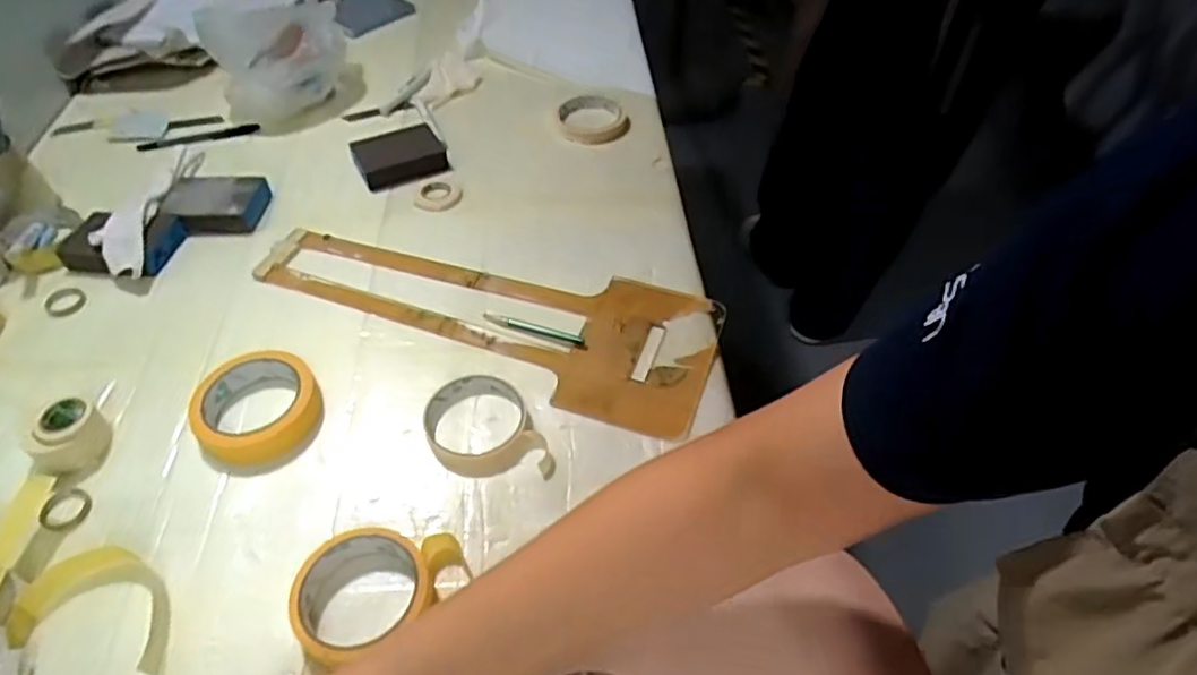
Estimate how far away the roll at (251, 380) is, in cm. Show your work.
Endpoints: (187, 411), (324, 411)
Physical size ~ 11.3 cm
Apparent size = 324 - 187 = 137 px
Focal length ~ 710 px
Distance = focal length * physical size / apparent size = 710 * 11.3 / 137 = 58.6 cm
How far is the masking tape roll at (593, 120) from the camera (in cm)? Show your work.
Endpoints: (558, 120), (629, 120)
Physical size ~ 9.0 cm
Apparent size = 629 - 558 = 71 px
Distance = focal length * physical size / apparent size = 710 * 9.0 / 71 = 90.0 cm
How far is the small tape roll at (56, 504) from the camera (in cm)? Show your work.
Endpoints: (40, 509), (91, 509)
Physical size ~ 4.0 cm
Apparent size = 91 - 40 = 51 px
Distance = focal length * physical size / apparent size = 710 * 4.0 / 51 = 55.7 cm
